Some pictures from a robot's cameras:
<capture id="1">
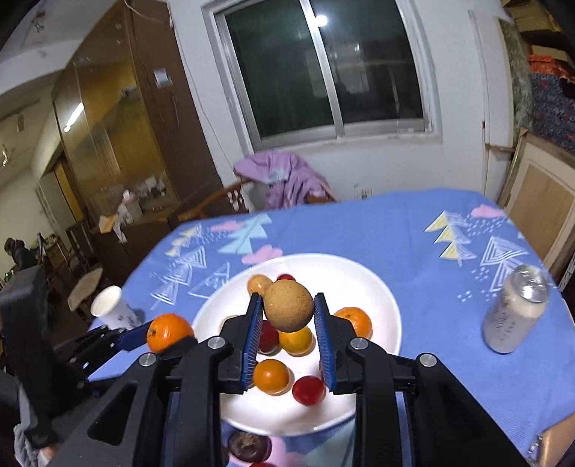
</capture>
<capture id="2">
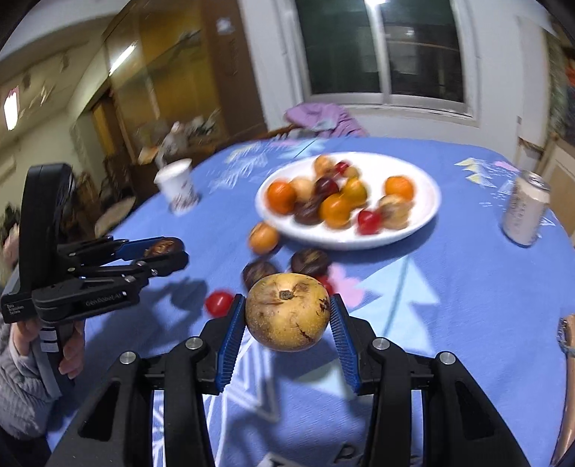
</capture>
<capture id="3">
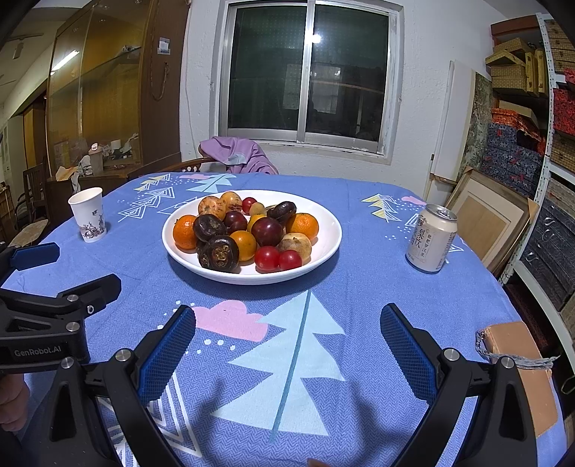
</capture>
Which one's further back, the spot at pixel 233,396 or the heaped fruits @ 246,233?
heaped fruits @ 246,233
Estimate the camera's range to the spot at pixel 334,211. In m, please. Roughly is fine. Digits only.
0.46
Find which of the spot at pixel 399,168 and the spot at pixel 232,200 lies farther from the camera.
spot at pixel 399,168
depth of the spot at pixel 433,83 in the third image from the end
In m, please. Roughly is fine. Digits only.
0.85
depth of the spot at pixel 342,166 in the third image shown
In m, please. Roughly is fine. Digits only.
1.37
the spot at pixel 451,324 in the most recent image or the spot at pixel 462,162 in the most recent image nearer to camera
spot at pixel 451,324 in the most recent image
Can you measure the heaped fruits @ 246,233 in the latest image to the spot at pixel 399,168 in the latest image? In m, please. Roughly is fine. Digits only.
1.35
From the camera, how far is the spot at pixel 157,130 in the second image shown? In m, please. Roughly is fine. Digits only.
1.59
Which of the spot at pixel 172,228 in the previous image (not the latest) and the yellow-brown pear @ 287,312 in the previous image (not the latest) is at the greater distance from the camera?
spot at pixel 172,228 in the previous image (not the latest)
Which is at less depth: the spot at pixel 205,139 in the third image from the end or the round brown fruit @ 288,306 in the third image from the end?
round brown fruit @ 288,306 in the third image from the end
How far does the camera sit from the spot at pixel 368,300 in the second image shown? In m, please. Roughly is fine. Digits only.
0.20
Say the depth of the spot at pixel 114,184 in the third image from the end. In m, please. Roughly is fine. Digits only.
1.37
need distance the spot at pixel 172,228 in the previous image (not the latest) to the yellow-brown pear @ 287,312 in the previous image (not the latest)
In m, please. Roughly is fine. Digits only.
0.34
